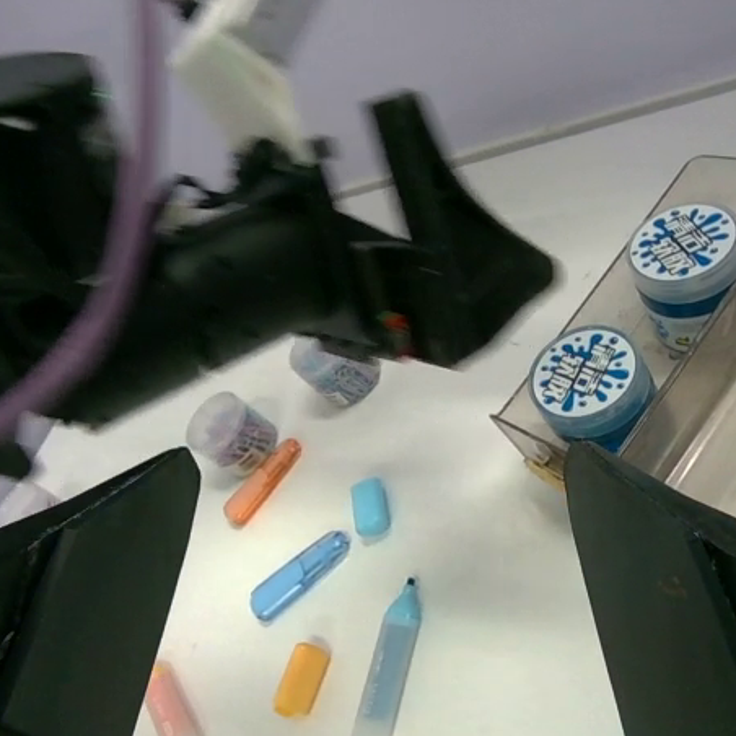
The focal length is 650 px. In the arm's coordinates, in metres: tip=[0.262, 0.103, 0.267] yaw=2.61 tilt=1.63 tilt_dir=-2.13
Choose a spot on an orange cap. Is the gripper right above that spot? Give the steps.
Orange cap: pixel (245, 502)
Where the gripper would land: (660, 722)
Offset right in the picture ≈ -0.282 m
Offset up in the picture ≈ 0.205 m
Picture right, in the arm's axes = (cos(yaw), sin(yaw)) = (cos(2.61), sin(2.61)) = (-0.862, 0.507)
Picture up, in the arm's axes = (-sin(yaw), cos(yaw)) = (-0.507, -0.862)
Move = offset right × picture right + offset up × picture up = -0.282 × (-0.862, 0.507) + 0.205 × (-0.507, -0.862) = (0.139, -0.320) m
Target = tip + move = (0.262, 0.103) + (0.139, -0.320) = (0.401, -0.217) m
Length of the move = √(0.139² + (-0.320)²) = 0.349 m
Lined up (within 0.02 m)? 0.349 ≥ 0.02, so no
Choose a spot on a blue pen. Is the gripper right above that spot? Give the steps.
Blue pen: pixel (289, 583)
Where the gripper would land: (660, 722)
Offset right in the picture ≈ -0.226 m
Offset up in the picture ≈ 0.120 m
Picture right, in the arm's axes = (cos(yaw), sin(yaw)) = (cos(2.61), sin(2.61)) = (-0.862, 0.507)
Picture up, in the arm's axes = (-sin(yaw), cos(yaw)) = (-0.507, -0.862)
Move = offset right × picture right + offset up × picture up = -0.226 × (-0.862, 0.507) + 0.120 × (-0.507, -0.862) = (0.134, -0.218) m
Target = tip + move = (0.262, 0.103) + (0.134, -0.218) = (0.396, -0.115) m
Length of the move = √(0.134² + (-0.218)²) = 0.256 m
Lined up (within 0.02 m)? 0.256 ≥ 0.02, so no
